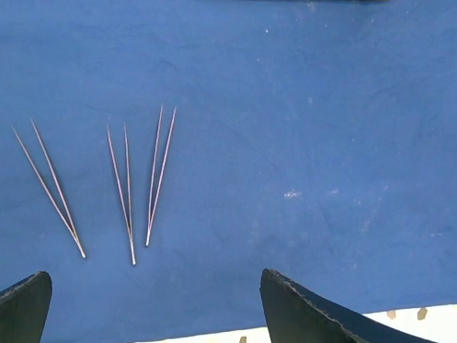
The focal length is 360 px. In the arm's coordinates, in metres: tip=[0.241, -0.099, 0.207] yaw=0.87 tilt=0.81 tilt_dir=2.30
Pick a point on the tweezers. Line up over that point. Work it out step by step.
Tweezers: at (69, 222)
Spot straight below the gripper: (135, 233)
Gap right in the image ≈ -0.059 m
Gap up in the image ≈ 0.011 m
Image right, in the arm's axes = (cos(yaw), sin(yaw)) = (cos(0.87), sin(0.87)) = (0.645, 0.764)
Image up, in the arm's axes = (-sin(yaw), cos(yaw)) = (-0.764, 0.645)
Move = gap right × image right + gap up × image up = -0.059 × (0.645, 0.764) + 0.011 × (-0.764, 0.645) = (-0.046, -0.038) m
Target = tip + move = (0.241, -0.099) + (-0.046, -0.038) = (0.195, -0.137) m
Distance to move = √((-0.046)² + (-0.038)²) = 0.060 m
Lined up before moving (within 0.02 m)? 0.060 ≥ 0.02, so no
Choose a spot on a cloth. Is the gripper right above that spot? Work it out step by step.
Cloth: at (315, 156)
Spot straight below the gripper: (135, 233)
Gap right in the image ≈ 0.180 m
Gap up in the image ≈ 0.076 m
Image right, in the arm's axes = (cos(yaw), sin(yaw)) = (cos(0.87), sin(0.87)) = (0.645, 0.764)
Image up, in the arm's axes = (-sin(yaw), cos(yaw)) = (-0.764, 0.645)
Move = gap right × image right + gap up × image up = 0.180 × (0.645, 0.764) + 0.076 × (-0.764, 0.645) = (0.058, 0.187) m
Target = tip + move = (0.241, -0.099) + (0.058, 0.187) = (0.299, 0.088) m
Distance to move = √(0.058² + 0.187²) = 0.196 m
Lined up (within 0.02 m)? 0.196 ≥ 0.02, so no
